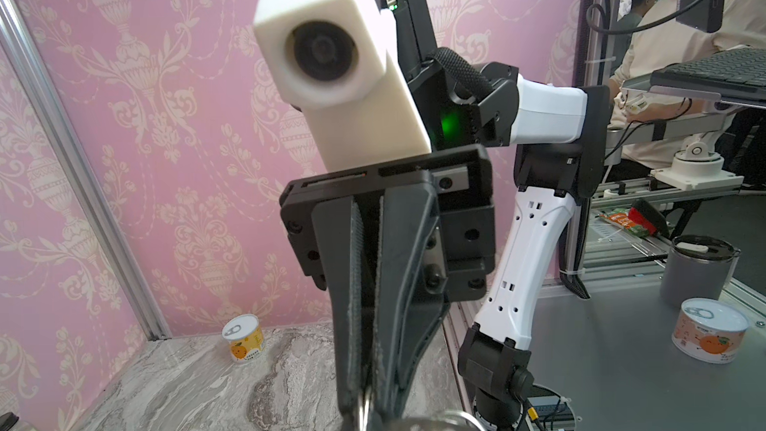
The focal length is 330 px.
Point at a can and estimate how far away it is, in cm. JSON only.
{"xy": [713, 325], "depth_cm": 49.9}
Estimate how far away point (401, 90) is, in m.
0.13
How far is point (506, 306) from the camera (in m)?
0.42
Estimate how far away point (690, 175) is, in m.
0.99
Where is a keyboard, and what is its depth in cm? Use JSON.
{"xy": [745, 73], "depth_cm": 46.3}
